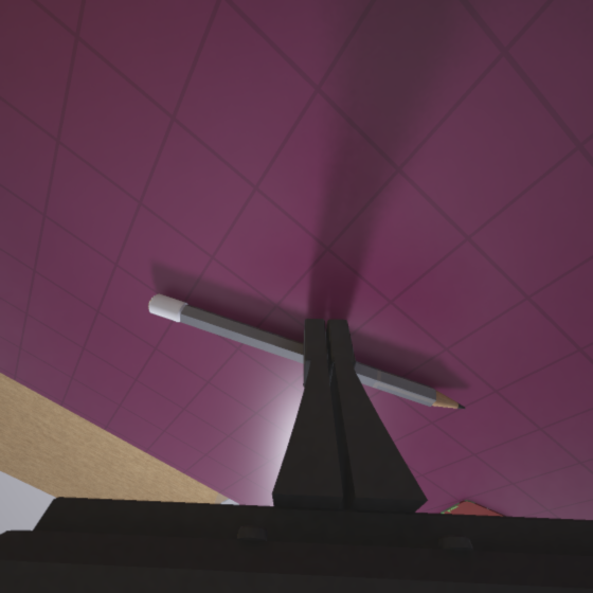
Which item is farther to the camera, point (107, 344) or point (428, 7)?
point (107, 344)

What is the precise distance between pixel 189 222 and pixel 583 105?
11.7 centimetres

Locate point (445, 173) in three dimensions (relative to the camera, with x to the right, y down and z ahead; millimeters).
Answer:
(44, -36, 71)

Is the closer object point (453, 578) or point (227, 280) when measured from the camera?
point (453, 578)

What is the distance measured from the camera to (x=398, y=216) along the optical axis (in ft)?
0.255

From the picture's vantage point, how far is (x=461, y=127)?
65mm

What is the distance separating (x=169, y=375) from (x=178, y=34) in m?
0.136

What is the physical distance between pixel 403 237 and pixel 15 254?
0.544 feet

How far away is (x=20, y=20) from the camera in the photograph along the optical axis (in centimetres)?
6.9

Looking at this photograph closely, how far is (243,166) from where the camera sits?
0.256ft

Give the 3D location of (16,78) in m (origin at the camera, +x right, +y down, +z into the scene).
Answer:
(-0.089, -0.069, 0.076)

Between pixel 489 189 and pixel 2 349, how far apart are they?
251mm

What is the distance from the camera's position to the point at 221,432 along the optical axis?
0.147m

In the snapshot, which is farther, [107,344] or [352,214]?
[107,344]

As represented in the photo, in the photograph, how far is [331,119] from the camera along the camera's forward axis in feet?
0.226

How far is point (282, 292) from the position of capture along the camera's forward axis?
9.7 centimetres

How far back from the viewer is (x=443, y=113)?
65mm

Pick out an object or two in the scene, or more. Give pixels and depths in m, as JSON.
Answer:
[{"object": "pencil", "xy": [291, 349], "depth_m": 0.100}]
